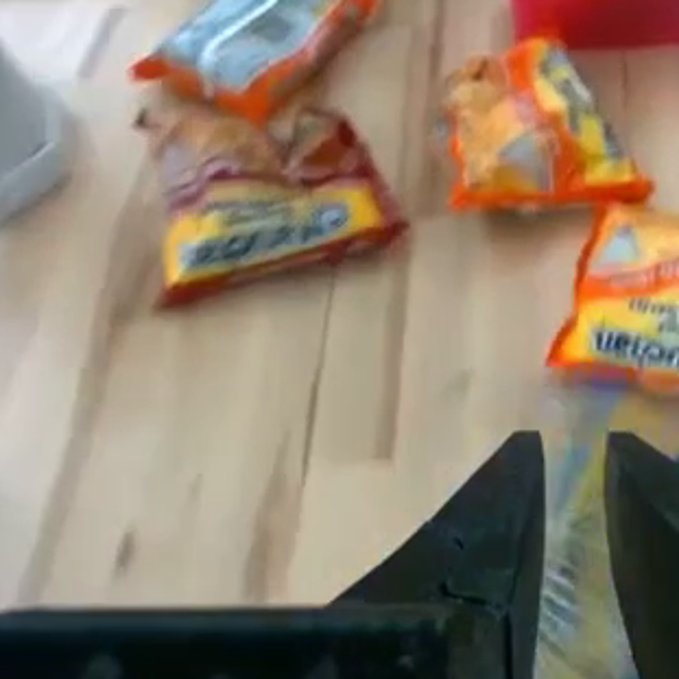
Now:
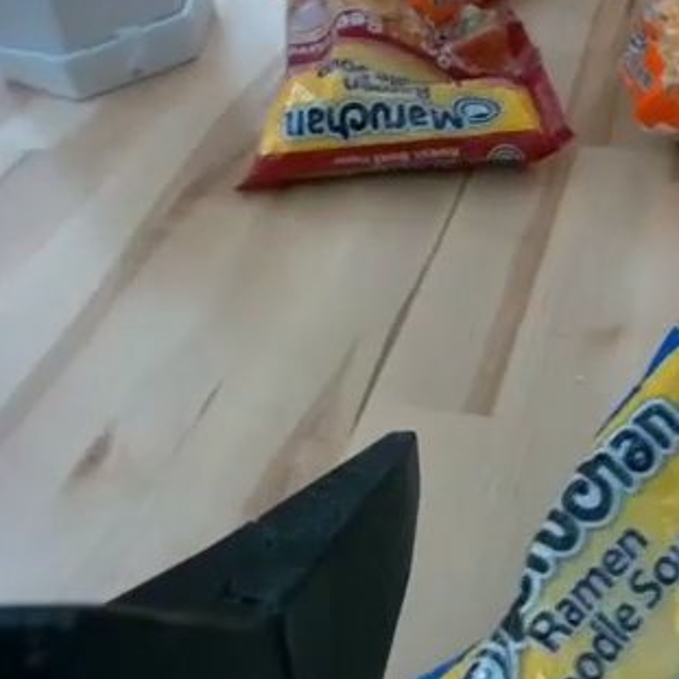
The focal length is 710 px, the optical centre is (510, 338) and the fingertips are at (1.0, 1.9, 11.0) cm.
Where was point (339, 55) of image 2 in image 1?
[212, 198]
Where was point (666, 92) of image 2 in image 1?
[469, 189]
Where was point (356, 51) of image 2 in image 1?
[225, 190]
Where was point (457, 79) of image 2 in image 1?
[308, 187]
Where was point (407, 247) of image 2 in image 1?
[303, 337]
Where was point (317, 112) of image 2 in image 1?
[208, 247]
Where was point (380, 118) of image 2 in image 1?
[258, 243]
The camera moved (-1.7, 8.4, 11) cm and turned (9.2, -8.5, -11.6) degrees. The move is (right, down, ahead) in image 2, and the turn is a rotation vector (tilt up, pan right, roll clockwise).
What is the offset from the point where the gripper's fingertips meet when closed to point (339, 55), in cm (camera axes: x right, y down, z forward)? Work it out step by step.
Same point in image 1: (212, 198)
Lens distortion: small
Corrected for the turn = (212, 198) rotated by (-9.2, 8.5, 11.6) degrees = (355, 274)
Disparity in y = 274 − 55 = 219 px
Pixels from centre = 274 − 338 = -64 px
Depth = (focal length × move down − pixels from centre × move ahead) ÷ disparity = (710 × 8.4 − (-64) × 11) ÷ 219 = (5964 − (-704)) ÷ 219 = 6668 ÷ 219 = 30.4 cm
Right of the camera = (x − centre x) × depth ÷ focal length = (339 − 510) × 30.4 ÷ 710 = -7.3 cm
Down from the camera = (y − centre y) × depth ÷ focal length = (55 − 338) × 30.4 ÷ 710 = -12.1 cm
Offset = (right, down, depth) − fingertips = (-7.3, -12.1, 30.4) − (1.0, 1.9, 11.0) = (-8.3, -14.0, 19.4) cm
Would the fingertips close on that exact spot? no
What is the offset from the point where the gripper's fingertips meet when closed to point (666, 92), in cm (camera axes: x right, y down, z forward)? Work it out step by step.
Same point in image 1: (469, 189)
Lens distortion: small
Corrected for the turn = (469, 189) rotated by (-9.2, 8.5, 11.6) degrees = (593, 310)
Disparity in y = 310 − 92 = 218 px
Pixels from centre = 310 − 338 = -28 px
Depth = (focal length × move down − pixels from centre × move ahead) ÷ disparity = (710 × 8.4 − (-28) × 11) ÷ 218 = (5964 − (-308)) ÷ 218 = 6272 ÷ 218 = 28.8 cm
Right of the camera = (x − centre x) × depth ÷ focal length = (666 − 510) × 28.8 ÷ 710 = 6.3 cm
Down from the camera = (y − centre y) × depth ÷ focal length = (92 − 338) × 28.8 ÷ 710 = -10.0 cm
Offset = (right, down, depth) − fingertips = (6.3, -10.0, 28.8) − (1.0, 1.9, 11.0) = (5.3, -11.9, 17.8) cm
Would the fingertips close on that exact spot? no
